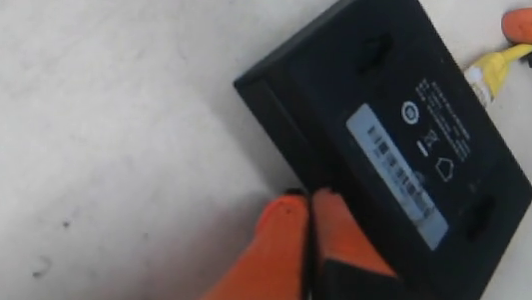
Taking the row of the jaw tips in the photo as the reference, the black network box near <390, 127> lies above it.
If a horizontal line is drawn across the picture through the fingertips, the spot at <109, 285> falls below it.
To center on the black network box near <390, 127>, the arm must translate right.
